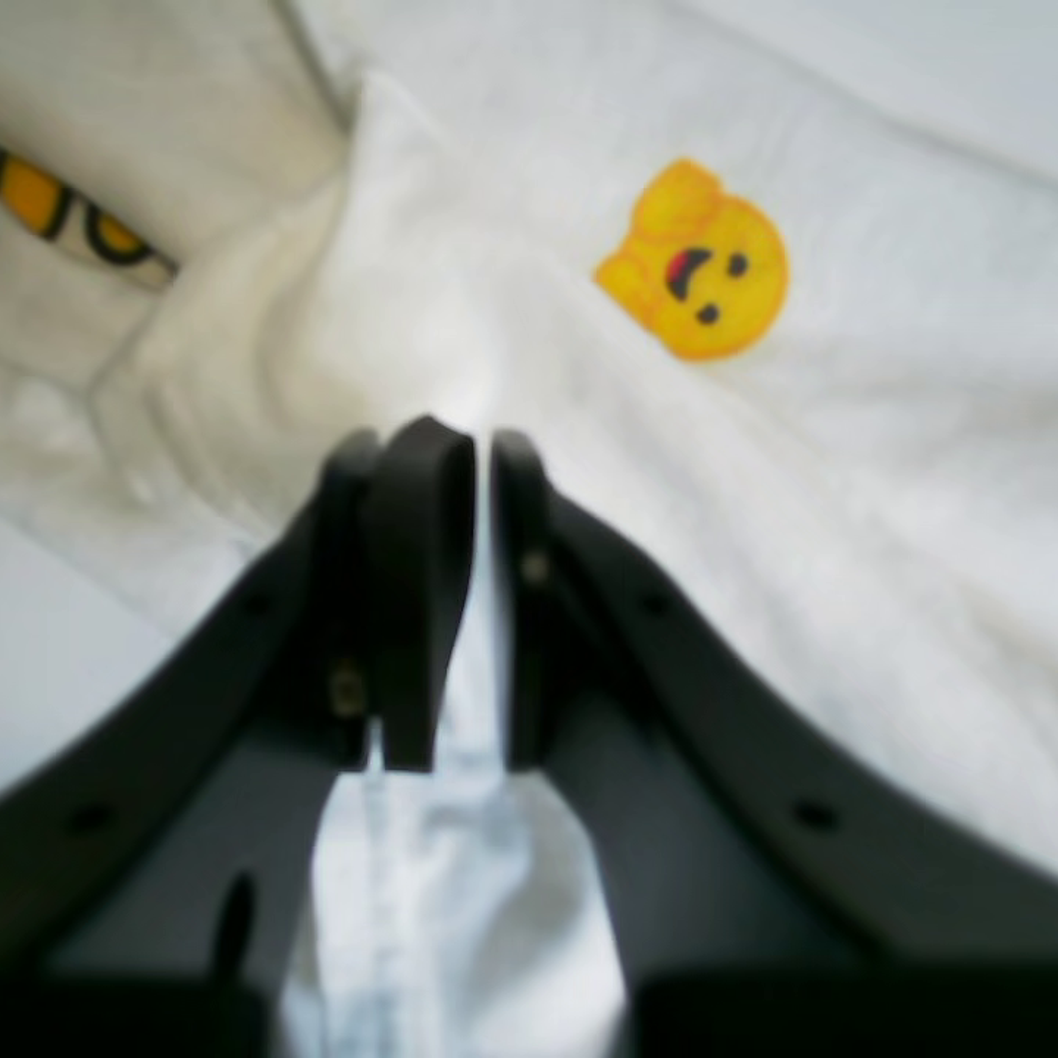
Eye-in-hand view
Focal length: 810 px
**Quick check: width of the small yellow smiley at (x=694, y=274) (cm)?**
Something like 3.4 centimeters.

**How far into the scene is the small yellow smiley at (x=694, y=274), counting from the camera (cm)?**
It's roughly 15.6 centimeters from the lens.

